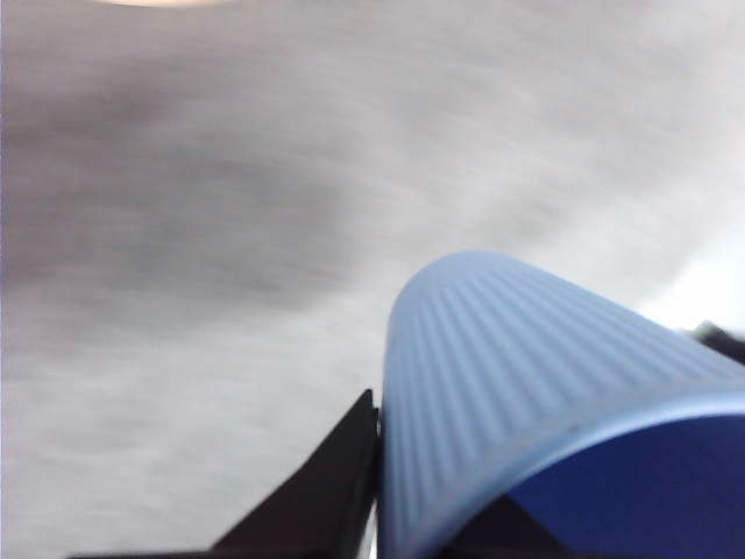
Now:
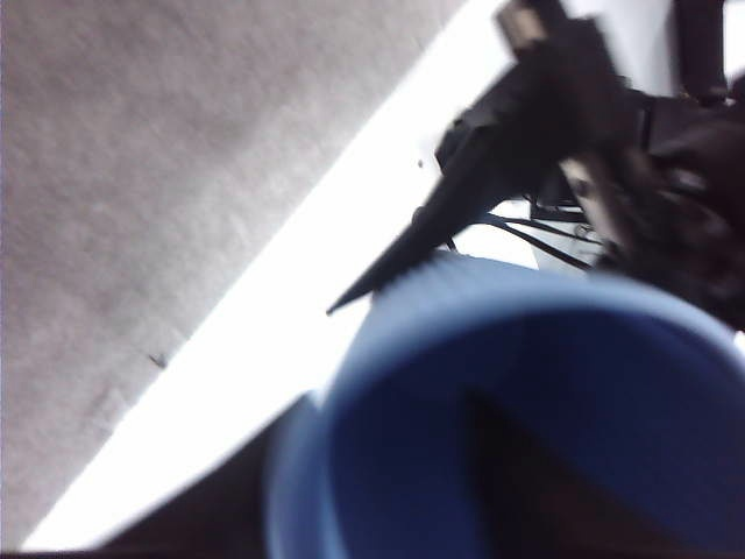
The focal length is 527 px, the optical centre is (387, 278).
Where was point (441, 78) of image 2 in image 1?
[691, 287]
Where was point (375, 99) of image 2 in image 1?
[642, 294]
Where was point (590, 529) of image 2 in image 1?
on the gripper
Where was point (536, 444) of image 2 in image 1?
on the gripper
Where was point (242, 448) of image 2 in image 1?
on the gripper
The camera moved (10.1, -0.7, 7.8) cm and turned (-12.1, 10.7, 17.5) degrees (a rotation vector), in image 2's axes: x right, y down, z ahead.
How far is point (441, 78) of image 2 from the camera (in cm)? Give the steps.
In image 1: (691, 287)
Lens distortion: small
With the camera's turn undone = (691, 287) rotated by (12.1, -10.7, -17.5) degrees = (553, 106)
Shift in x = 553 − 441 = 112 px
Pixels from centre = 553 − 387 = 166 px
Depth = (focal length × move right − pixels from centre × move ahead) / shift = (527 × 10.1 − 166 × 7.8) / 112 = (5322.7 − 1294.8) / 112 = 4027.9 / 112 = 36.0 cm
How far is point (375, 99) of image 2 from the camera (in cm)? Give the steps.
In image 1: (642, 294)
Lens distortion: small
With the camera's turn undone = (642, 294) rotated by (12.1, -10.7, -17.5) degrees = (513, 125)
Shift in x = 513 − 375 = 138 px
Pixels from centre = 513 − 387 = 126 px
Depth = (focal length × move right − pixels from centre × move ahead) / shift = (527 × 10.1 − 126 × 7.8) / 138 = (5322.7 − 982.8) / 138 = 4339.9 / 138 = 31.4 cm
